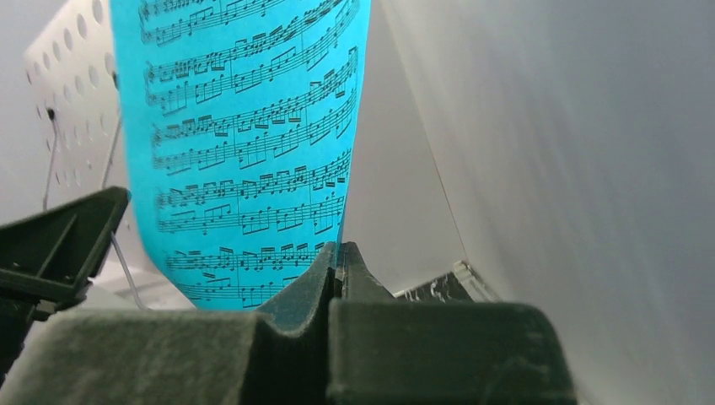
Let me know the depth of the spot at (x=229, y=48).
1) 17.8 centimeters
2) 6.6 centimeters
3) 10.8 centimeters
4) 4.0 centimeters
1
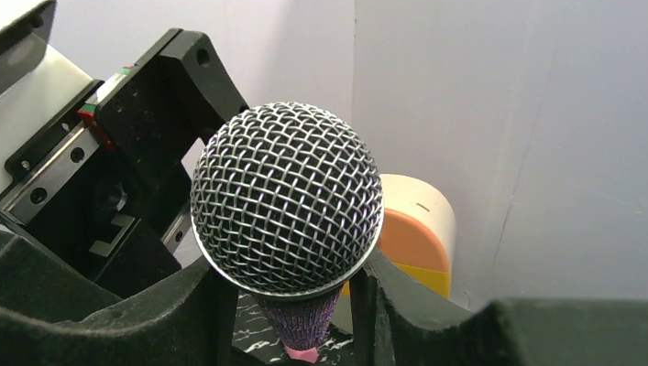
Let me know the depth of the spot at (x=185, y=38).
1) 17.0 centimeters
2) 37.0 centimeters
1
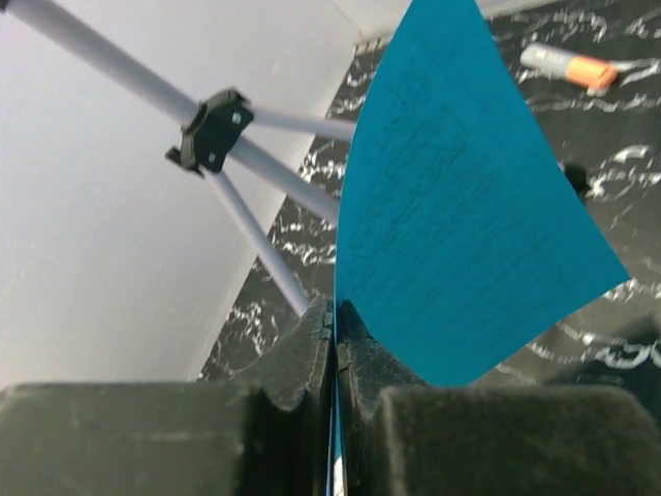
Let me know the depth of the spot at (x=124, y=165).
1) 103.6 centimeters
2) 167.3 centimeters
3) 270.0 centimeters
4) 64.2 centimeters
4
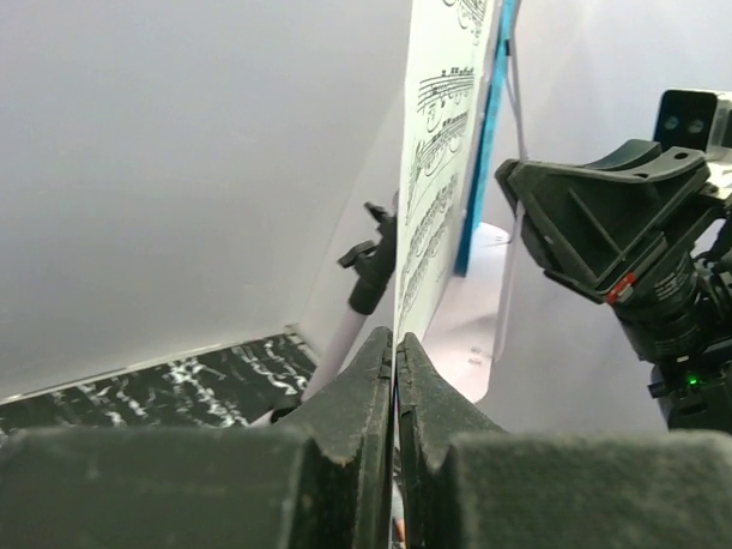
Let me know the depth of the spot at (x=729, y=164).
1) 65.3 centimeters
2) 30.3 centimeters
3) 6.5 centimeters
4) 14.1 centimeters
2
